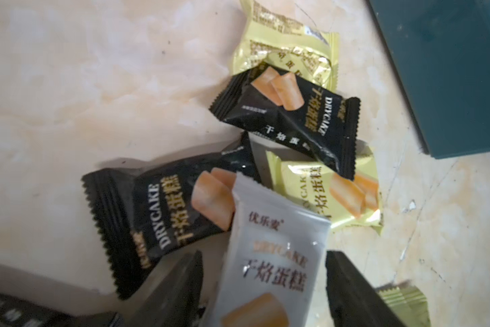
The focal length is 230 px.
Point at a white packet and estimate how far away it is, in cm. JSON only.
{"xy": [258, 308], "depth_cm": 9.4}
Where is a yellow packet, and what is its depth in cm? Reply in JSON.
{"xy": [280, 42], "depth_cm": 13.1}
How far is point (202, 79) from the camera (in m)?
0.143
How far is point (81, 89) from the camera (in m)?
0.123
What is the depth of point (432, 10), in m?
0.151
